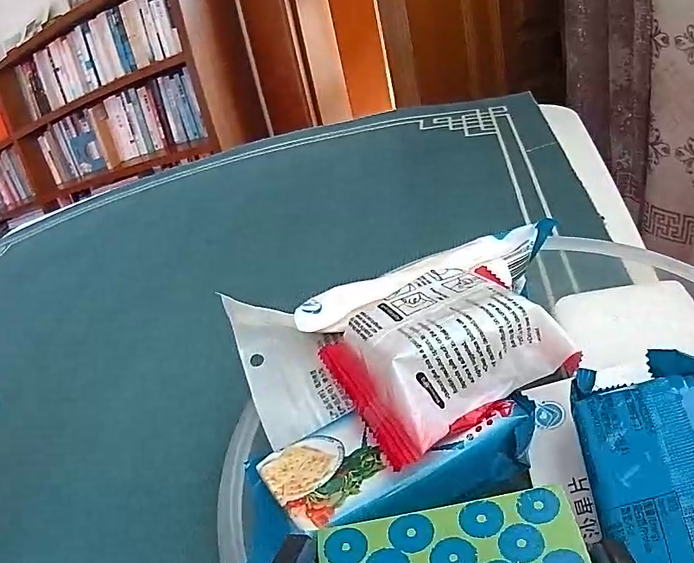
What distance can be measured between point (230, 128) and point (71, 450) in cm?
118.9

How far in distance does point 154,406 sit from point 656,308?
24.9cm

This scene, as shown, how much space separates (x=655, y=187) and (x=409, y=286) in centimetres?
64.9

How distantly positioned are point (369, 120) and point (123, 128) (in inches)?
46.44

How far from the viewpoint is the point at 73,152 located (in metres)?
1.541

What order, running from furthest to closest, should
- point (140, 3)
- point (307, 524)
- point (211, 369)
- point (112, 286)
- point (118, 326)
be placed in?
point (140, 3) > point (112, 286) > point (118, 326) > point (211, 369) > point (307, 524)

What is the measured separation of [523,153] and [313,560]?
0.369m

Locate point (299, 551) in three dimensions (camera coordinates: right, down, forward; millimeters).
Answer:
(-11, 53, 97)

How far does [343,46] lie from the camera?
1.867 metres

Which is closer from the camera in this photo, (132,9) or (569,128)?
(569,128)

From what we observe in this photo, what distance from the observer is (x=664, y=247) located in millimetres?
680

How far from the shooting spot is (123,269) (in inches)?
16.64

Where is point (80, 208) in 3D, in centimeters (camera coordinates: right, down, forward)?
(-34.1, -10.9, 61.7)

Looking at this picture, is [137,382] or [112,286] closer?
[137,382]

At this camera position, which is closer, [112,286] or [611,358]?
[611,358]

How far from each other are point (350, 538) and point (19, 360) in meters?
0.377

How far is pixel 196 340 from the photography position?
30.8cm

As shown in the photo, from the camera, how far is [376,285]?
197 millimetres

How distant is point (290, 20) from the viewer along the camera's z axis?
4.281 feet

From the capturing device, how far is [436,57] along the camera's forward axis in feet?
1.974

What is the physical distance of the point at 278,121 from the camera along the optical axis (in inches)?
58.00

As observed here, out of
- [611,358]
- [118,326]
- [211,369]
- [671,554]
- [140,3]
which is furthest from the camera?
[140,3]

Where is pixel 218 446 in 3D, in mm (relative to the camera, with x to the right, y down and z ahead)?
(-62, 73, 234)
